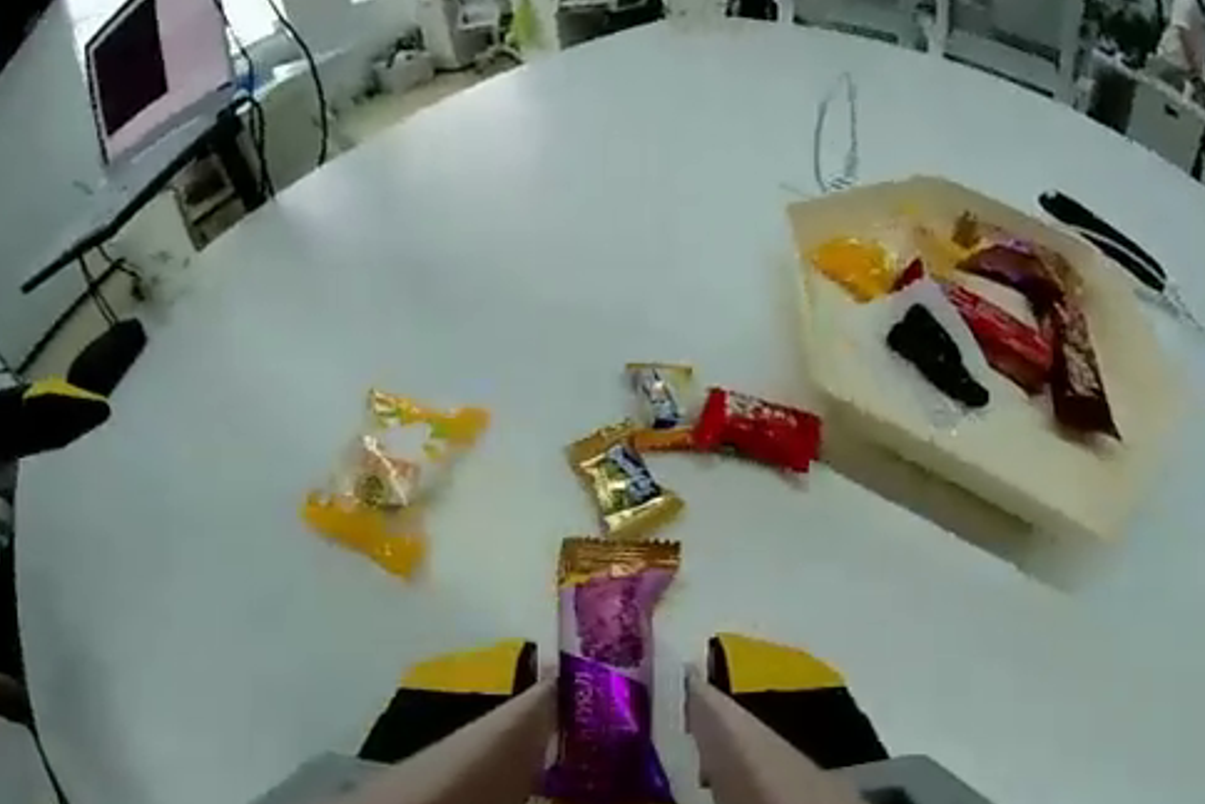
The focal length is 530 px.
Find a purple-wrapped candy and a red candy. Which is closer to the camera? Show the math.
Purple-wrapped candy: pixel (606, 782), depth ≈ 9.7 cm
Red candy: pixel (760, 429), depth ≈ 17.6 cm
Depths: 9.7 < 17.6
Answer: purple-wrapped candy
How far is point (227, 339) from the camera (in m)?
0.27
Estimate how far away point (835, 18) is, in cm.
135.2
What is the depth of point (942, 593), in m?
0.14
